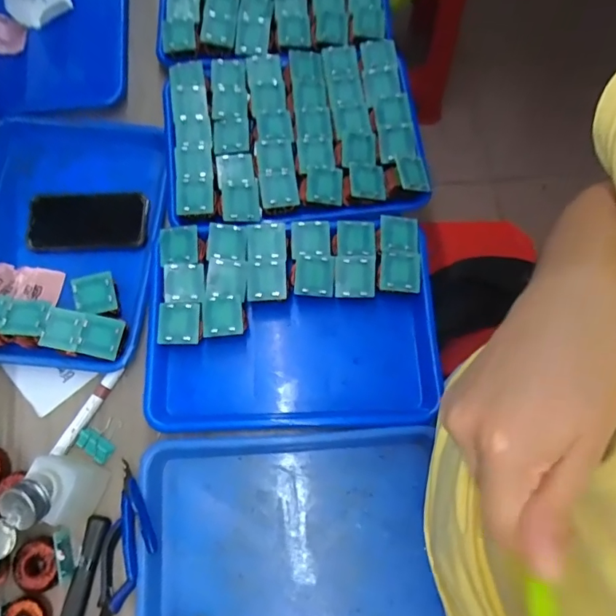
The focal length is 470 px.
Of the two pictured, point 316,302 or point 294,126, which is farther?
point 294,126

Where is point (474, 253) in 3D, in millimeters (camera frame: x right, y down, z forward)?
(322, -105, 934)

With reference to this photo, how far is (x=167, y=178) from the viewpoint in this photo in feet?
1.997

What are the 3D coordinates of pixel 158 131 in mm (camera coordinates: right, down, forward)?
(-205, -241, 649)

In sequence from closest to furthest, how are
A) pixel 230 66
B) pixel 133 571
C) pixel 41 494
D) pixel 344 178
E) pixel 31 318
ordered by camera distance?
pixel 41 494 < pixel 133 571 < pixel 31 318 < pixel 344 178 < pixel 230 66

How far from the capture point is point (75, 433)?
52.0 cm

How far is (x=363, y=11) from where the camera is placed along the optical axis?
711mm

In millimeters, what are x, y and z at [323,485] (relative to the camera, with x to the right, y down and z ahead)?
(17, 196, 515)

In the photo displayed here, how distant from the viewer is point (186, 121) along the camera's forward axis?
63.0cm

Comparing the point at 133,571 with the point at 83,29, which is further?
the point at 83,29

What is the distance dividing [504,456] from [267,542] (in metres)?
0.399

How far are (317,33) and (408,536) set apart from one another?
67.6cm

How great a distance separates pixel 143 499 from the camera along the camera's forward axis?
0.485 m

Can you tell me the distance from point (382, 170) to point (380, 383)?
0.878 feet

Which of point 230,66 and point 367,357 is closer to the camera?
point 367,357

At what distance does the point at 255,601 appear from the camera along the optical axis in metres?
0.481

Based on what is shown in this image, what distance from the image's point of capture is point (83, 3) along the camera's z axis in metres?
0.772

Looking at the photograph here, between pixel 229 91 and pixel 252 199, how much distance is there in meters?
0.174

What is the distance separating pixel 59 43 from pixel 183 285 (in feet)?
1.630

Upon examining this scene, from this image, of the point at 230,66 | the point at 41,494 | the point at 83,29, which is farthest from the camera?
the point at 83,29

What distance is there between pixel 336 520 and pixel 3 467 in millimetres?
370

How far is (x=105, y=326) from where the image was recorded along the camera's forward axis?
1.707 ft

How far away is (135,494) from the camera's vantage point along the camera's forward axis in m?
0.485
